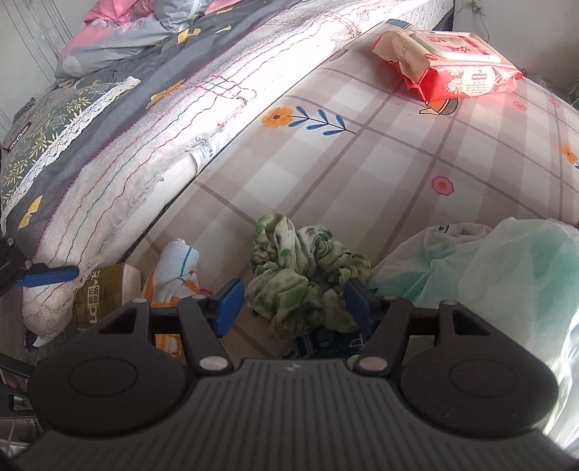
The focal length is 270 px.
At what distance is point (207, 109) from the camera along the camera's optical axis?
0.746 feet

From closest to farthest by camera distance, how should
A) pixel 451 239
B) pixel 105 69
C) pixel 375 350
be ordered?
pixel 375 350 < pixel 451 239 < pixel 105 69

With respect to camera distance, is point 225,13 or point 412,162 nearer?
point 412,162

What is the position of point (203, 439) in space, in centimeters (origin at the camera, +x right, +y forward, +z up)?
(-1.6, 3.4, -3.8)

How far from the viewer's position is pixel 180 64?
0.329 m

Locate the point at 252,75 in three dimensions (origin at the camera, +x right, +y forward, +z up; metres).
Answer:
(-0.043, 0.250, 0.152)

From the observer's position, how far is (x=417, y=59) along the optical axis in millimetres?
241

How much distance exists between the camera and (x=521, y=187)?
191mm

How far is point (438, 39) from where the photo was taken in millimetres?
247

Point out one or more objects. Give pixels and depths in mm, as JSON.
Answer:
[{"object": "white bag", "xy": [507, 261], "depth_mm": 95}]

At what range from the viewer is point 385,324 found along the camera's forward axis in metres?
0.074

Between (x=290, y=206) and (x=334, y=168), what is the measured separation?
0.054m

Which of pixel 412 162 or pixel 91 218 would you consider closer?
pixel 91 218

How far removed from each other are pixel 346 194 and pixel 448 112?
16.9 centimetres

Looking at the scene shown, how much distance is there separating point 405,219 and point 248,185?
137mm

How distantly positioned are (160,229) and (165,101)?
13.5 centimetres

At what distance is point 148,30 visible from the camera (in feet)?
1.756

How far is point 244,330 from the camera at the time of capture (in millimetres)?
180
